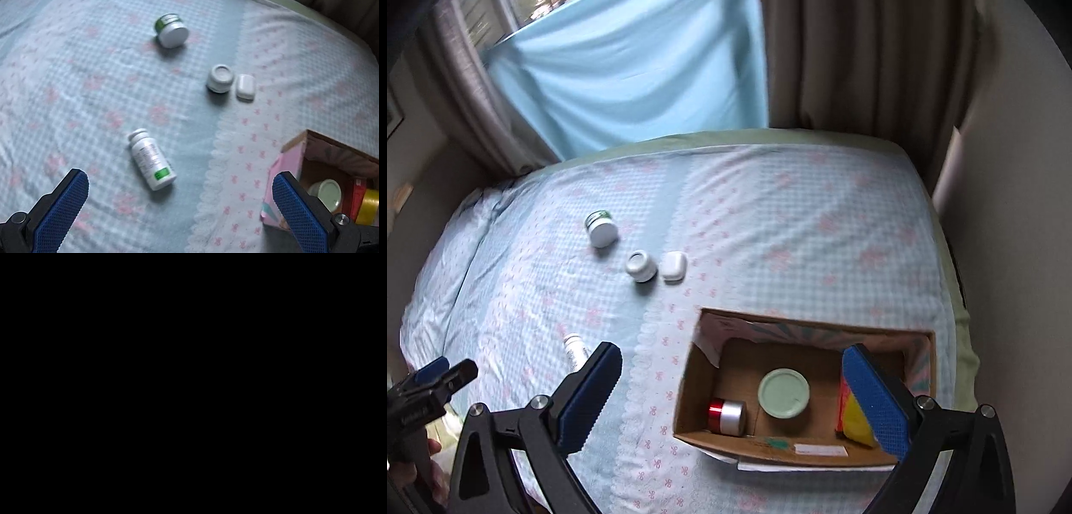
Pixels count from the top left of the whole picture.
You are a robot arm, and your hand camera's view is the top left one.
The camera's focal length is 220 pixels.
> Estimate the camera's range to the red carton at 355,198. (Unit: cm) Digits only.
33.4
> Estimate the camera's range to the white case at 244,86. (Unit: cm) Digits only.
46.4
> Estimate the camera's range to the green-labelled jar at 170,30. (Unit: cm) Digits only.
45.7
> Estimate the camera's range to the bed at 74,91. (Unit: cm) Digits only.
44.3
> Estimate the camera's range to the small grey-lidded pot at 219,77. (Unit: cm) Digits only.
43.4
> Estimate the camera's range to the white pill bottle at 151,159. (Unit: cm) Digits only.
35.4
